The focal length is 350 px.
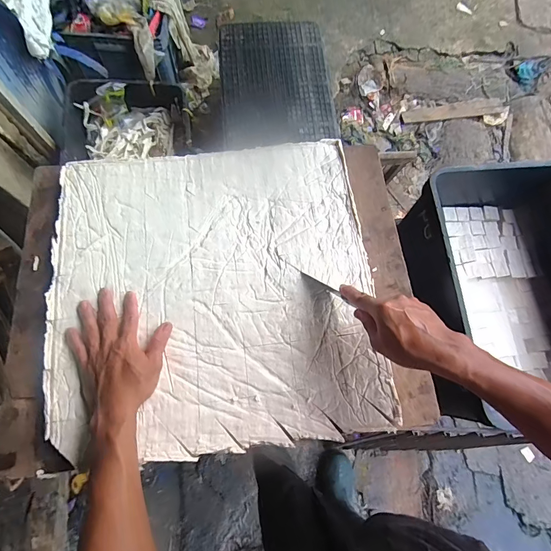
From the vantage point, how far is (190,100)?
66.64 inches

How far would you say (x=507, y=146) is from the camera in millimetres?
1723

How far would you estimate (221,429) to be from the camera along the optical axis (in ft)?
1.562

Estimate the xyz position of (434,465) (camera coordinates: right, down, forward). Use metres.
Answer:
(0.580, 0.695, 1.246)

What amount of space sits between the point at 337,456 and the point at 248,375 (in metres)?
0.921

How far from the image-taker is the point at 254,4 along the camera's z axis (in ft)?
6.524

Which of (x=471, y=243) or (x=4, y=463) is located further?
(x=471, y=243)

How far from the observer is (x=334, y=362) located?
19.81 inches

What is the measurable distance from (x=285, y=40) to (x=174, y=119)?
0.540m

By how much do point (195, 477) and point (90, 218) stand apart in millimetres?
1023

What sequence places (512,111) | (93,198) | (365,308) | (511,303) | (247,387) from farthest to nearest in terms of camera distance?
(512,111)
(511,303)
(93,198)
(247,387)
(365,308)

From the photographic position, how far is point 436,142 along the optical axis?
1720 mm

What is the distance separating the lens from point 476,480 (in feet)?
4.070

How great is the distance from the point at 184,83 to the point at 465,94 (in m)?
1.419

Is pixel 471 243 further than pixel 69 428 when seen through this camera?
Yes

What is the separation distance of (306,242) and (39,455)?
1.557 ft

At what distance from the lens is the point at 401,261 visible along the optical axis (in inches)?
22.65

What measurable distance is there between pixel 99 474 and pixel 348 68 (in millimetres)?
2036

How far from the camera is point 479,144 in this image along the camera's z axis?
1696mm

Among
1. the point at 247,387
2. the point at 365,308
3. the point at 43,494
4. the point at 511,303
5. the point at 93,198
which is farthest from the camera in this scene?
the point at 43,494

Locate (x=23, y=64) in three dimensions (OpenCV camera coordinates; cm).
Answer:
(-85.8, -71.7, 124.6)

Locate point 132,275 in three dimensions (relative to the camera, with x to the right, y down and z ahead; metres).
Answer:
(-0.220, 0.001, 0.549)
